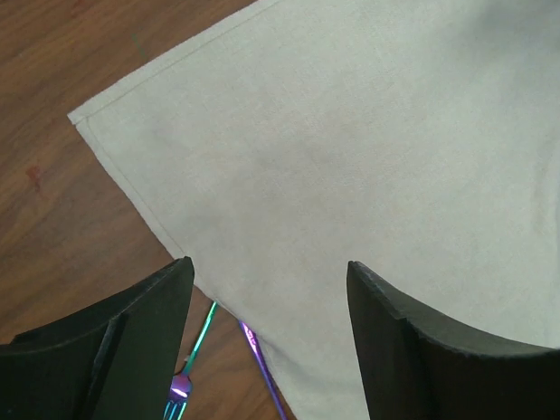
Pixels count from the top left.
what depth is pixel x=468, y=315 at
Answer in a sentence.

I'd say 36.0cm.

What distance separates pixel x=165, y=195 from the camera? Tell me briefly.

Around 29.0cm.

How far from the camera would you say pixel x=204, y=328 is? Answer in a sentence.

The depth is 30.0cm.

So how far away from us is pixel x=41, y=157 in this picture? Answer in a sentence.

I'd say 26.9cm.

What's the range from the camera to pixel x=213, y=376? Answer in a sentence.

Its depth is about 30.7cm.

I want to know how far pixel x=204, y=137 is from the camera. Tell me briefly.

Depth: 29.3cm.

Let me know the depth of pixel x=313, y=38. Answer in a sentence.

It's 30.7cm away.

